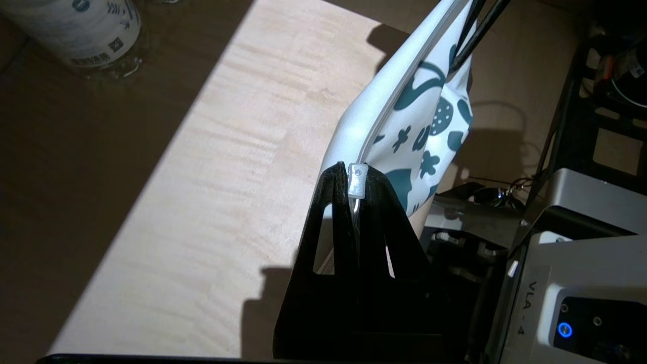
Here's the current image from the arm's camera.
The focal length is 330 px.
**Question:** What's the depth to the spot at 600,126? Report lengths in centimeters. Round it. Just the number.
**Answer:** 43

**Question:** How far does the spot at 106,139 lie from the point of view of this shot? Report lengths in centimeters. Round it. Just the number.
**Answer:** 26

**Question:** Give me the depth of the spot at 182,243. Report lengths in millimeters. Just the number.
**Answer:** 242

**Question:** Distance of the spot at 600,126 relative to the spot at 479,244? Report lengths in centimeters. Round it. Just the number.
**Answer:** 44

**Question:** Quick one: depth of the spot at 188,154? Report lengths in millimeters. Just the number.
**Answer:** 259

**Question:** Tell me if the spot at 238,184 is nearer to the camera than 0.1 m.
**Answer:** No

